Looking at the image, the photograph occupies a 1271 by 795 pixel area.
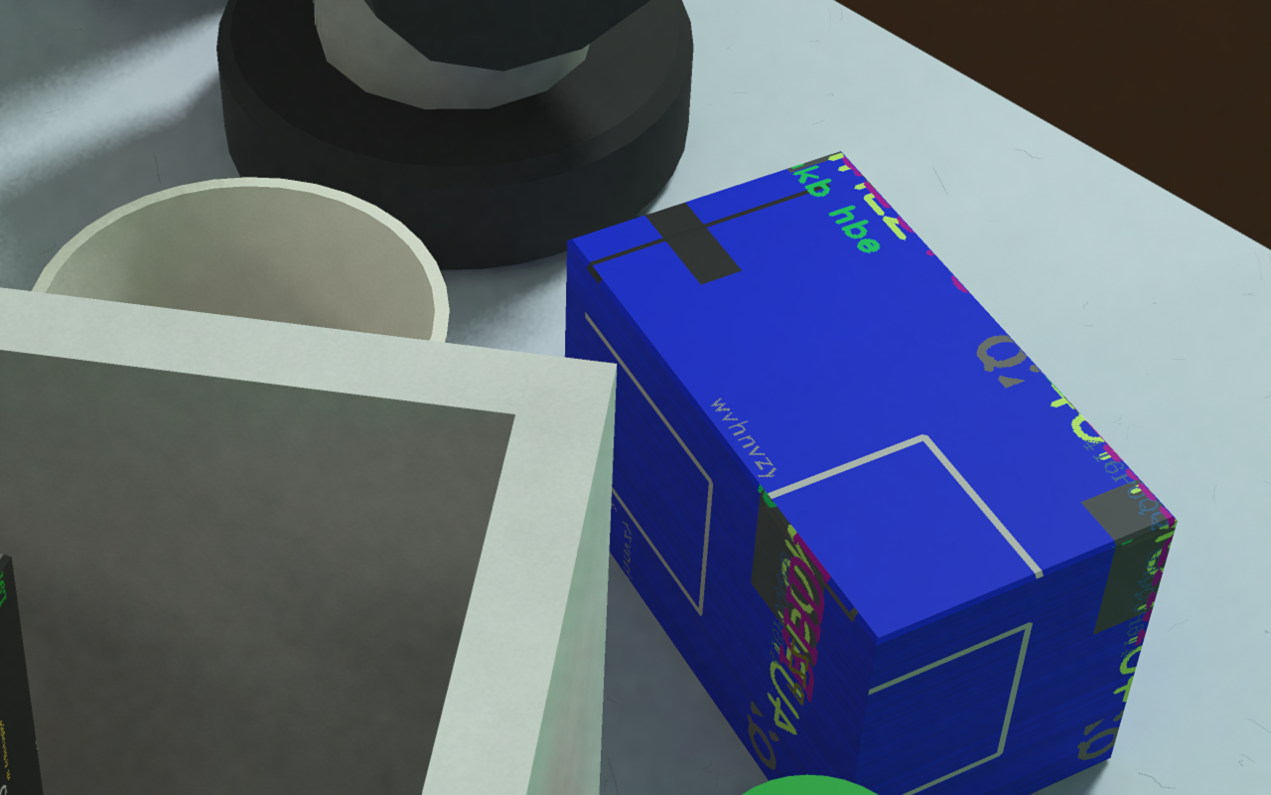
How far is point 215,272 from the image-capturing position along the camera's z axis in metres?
0.56

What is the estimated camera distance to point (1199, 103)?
0.97 metres

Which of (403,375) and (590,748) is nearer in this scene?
(403,375)

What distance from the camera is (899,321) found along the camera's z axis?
52.8cm

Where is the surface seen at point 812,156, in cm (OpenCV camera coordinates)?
(4.9, -6.7, 69.0)

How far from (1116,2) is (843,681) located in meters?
0.55

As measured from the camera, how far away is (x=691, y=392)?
0.51m

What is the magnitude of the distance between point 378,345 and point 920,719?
161 millimetres

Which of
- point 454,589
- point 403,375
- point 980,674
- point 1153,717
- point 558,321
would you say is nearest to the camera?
point 403,375

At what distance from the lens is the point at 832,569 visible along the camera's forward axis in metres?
0.48

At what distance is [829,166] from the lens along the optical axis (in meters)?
0.56

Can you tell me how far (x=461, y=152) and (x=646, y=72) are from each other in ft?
0.19

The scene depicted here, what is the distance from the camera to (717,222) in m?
0.55

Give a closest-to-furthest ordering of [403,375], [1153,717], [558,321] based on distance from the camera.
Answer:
1. [403,375]
2. [1153,717]
3. [558,321]

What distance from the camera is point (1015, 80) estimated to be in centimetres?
103.4

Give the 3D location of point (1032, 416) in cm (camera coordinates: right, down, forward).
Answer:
(8.1, 0.4, 50.9)

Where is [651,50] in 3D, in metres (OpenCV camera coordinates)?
(0.004, -0.093, 0.664)

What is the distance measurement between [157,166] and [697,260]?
202 mm

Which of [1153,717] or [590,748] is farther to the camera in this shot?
[1153,717]

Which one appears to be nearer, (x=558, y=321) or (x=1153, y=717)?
(x=1153, y=717)

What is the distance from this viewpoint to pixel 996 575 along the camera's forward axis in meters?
0.48

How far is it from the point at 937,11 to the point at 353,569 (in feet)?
2.25

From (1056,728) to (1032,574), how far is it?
0.194ft
